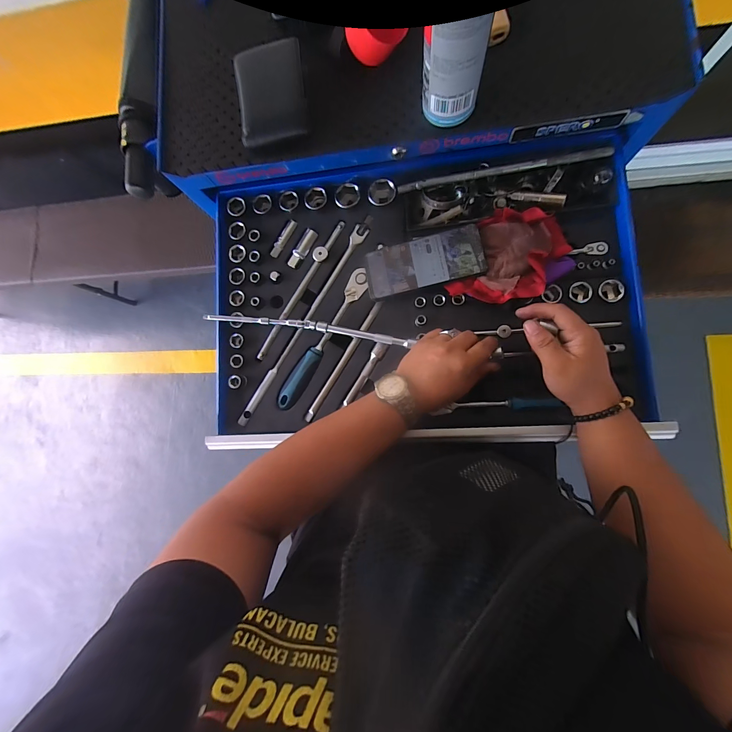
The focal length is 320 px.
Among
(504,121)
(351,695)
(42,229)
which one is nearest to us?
(351,695)

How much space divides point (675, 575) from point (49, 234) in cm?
173.4

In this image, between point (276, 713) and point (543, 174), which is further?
point (543, 174)

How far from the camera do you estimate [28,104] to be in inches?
35.32

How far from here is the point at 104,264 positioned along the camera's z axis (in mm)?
1234

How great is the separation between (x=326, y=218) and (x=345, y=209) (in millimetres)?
32

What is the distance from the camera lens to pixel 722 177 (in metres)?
1.162

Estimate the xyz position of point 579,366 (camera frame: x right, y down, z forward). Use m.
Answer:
(0.224, 0.001, 0.333)

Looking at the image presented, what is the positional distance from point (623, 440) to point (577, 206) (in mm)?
318

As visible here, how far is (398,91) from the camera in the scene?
0.400m

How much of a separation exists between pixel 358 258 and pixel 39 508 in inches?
79.88

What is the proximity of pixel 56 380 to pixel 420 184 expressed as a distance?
199.3cm

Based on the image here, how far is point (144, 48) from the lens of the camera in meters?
0.484

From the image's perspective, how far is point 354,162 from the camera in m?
0.480

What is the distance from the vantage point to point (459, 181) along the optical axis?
44.8 cm

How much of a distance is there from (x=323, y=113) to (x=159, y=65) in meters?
0.281

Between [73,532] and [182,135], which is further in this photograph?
[73,532]

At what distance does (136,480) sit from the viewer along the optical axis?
1.498 meters

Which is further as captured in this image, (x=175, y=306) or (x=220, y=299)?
(x=175, y=306)

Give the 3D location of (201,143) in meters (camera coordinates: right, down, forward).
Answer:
(-0.225, -0.304, 0.433)

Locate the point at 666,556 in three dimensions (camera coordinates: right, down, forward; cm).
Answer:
(28.6, 18.2, 30.2)

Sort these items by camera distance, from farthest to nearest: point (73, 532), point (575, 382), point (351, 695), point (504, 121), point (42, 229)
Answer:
point (73, 532) → point (42, 229) → point (504, 121) → point (575, 382) → point (351, 695)

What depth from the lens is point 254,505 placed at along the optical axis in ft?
1.033
